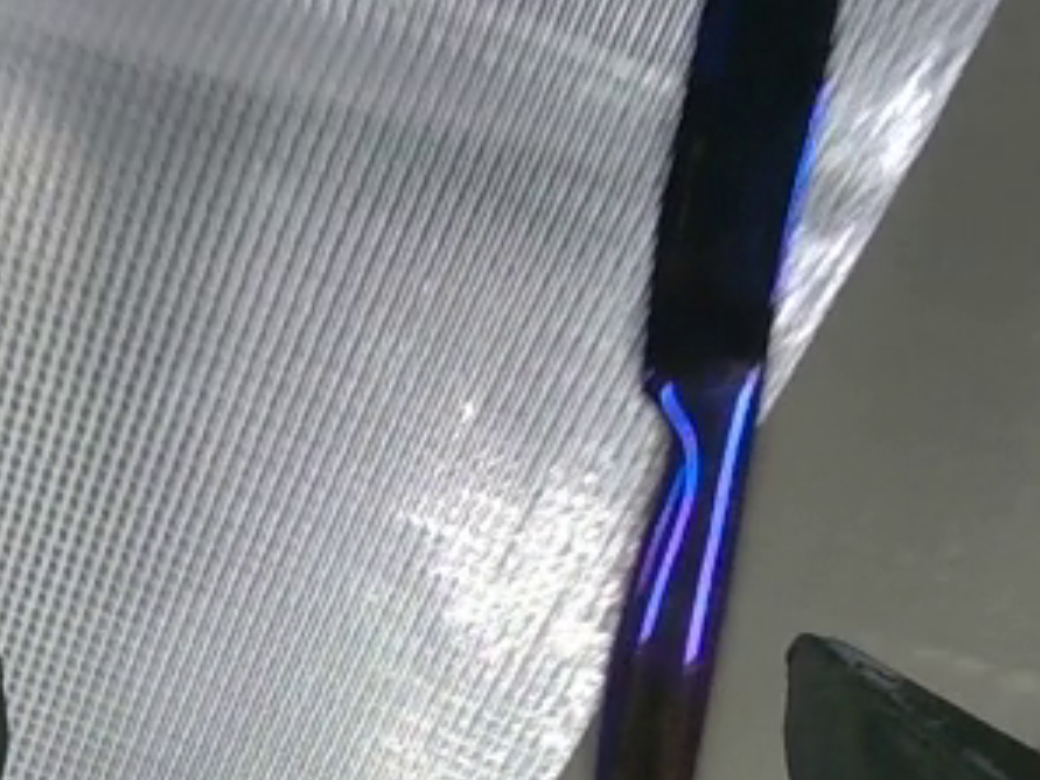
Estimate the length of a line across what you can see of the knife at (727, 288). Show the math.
Physical size: about 1.7 cm
Edge pixels: (653, 274), (770, 296)
Apparent size = sqrt((770 - 653)^2 + (296 - 274)^2) = 119 px
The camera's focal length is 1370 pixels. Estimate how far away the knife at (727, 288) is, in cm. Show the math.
Depth = focal length * physical size / apparent size = 1370 * 1.7 / 119 = 19.6 cm
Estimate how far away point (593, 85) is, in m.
0.20
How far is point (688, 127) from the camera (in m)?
0.19
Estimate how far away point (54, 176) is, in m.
0.21
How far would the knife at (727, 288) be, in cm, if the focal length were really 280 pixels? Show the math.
Depth = focal length * physical size / apparent size = 280 * 1.7 / 119 = 4.0 cm
